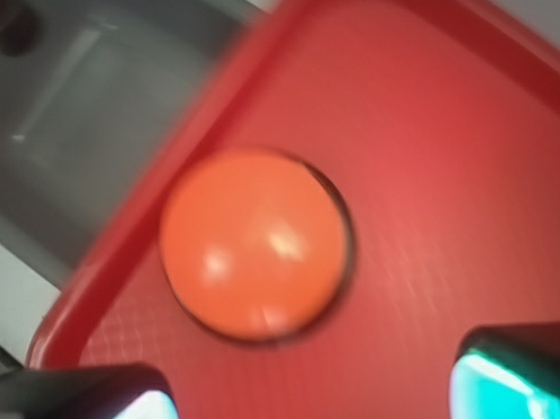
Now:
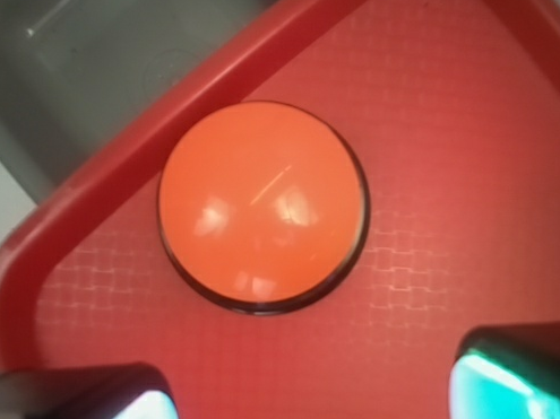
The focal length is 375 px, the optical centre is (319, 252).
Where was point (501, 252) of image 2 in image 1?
[489, 235]
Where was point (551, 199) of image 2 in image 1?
[524, 174]
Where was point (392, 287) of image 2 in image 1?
[396, 295]
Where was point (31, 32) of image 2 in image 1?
[19, 137]
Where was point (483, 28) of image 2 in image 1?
[420, 37]
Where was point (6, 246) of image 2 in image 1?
[40, 334]
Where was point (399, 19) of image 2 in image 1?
[342, 50]
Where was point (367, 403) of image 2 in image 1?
[397, 406]
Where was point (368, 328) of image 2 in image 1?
[381, 335]
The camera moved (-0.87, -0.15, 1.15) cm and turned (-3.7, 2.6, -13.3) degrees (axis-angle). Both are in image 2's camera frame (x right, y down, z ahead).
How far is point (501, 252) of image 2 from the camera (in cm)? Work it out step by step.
Same point in image 1: (489, 235)
Lens distortion: small
Without the rotation = (489, 235) rotated by (3.7, -2.6, 13.3) degrees = (471, 248)
Parallax in x = 471 - 501 = -30 px
Pixels from centre = 471 - 319 = 152 px
Depth = (focal length · move right - pixels from centre · move ahead) / parallax = (375 · (-0.87) - 152 · 1.15) / (-30) = (-326.25 - 174.8) / (-30) = -501.05 / (-30) = 16.7 cm
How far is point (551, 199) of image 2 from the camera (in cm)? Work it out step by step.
Same point in image 1: (524, 174)
Lens distortion: too large to triangulate
Depth ≈ 16.9 cm
